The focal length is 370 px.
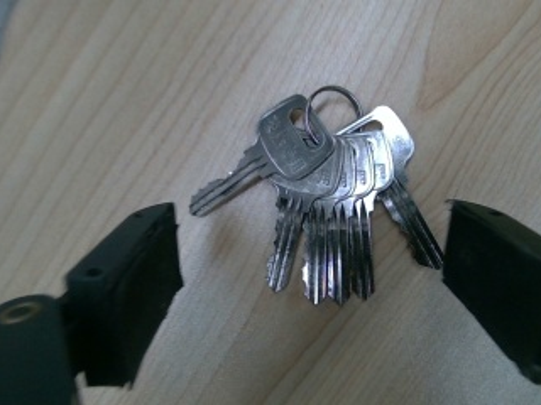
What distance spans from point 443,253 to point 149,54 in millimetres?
115

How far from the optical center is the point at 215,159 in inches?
4.82

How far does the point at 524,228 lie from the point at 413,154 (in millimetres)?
45

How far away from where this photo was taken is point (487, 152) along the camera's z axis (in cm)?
11.1

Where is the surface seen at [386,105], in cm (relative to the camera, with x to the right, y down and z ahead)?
(3.7, -3.1, 11.6)

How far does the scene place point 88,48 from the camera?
0.424ft

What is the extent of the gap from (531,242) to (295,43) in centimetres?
8.9

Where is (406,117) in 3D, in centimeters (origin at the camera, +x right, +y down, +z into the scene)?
(4.3, -2.7, 11.5)

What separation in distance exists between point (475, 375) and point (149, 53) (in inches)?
5.84

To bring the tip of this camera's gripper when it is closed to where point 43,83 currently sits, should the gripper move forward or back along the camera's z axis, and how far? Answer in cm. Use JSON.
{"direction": "forward", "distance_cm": 1.8}

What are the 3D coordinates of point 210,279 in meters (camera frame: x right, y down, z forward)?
(-0.020, 0.026, 0.122)

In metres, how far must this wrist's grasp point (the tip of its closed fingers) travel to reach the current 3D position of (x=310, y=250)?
0.008

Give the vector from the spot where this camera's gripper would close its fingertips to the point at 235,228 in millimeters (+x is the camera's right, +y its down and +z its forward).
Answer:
(-22, 1, 8)

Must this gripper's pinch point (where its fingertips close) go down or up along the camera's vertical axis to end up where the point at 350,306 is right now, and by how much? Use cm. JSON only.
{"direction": "down", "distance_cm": 2.5}

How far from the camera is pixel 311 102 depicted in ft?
0.388

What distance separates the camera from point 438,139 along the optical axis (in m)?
0.113

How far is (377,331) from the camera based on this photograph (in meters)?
0.114

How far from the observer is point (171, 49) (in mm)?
125

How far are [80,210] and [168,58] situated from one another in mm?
61

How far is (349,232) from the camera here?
11.4cm

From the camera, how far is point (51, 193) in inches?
5.12

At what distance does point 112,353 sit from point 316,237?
0.067 meters
